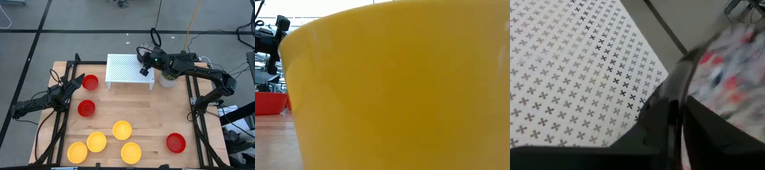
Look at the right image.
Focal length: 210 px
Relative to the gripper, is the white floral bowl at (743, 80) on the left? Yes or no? no
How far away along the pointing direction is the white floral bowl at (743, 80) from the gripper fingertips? 6 centimeters in the pointing direction.
